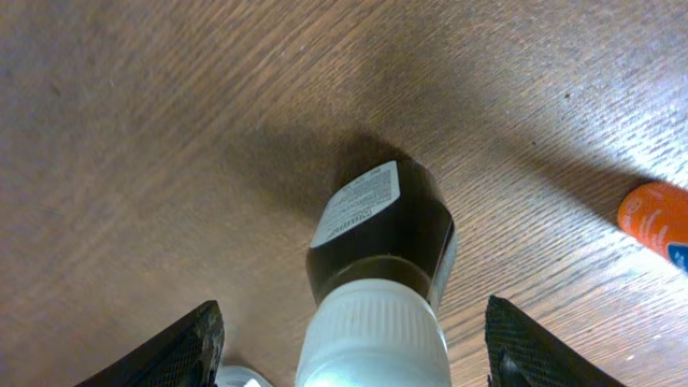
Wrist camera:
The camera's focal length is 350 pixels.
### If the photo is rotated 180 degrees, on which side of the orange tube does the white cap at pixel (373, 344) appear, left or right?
right

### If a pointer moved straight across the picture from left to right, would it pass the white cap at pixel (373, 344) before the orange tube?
yes

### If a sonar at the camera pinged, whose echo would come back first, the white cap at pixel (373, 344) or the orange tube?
the white cap

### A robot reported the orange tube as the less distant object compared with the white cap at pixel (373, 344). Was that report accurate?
no

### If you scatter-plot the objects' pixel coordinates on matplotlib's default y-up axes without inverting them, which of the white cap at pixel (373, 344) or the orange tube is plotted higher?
the white cap

